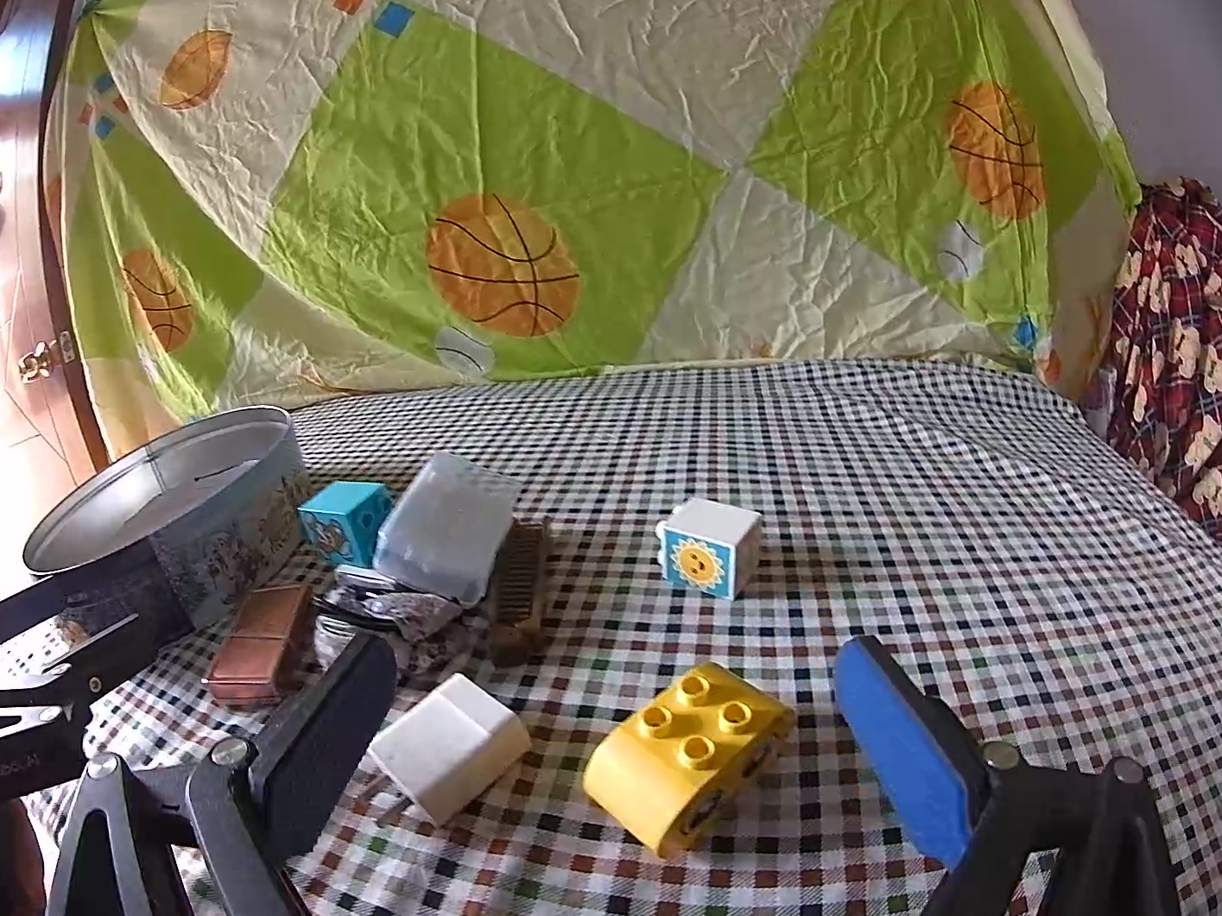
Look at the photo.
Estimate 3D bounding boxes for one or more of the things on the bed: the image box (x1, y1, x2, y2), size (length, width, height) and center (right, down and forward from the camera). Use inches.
1. yellow toy block: [582, 662, 795, 858]; [2.1, 1.3, 1.6]; [0.9, 3.6, 5.3] in

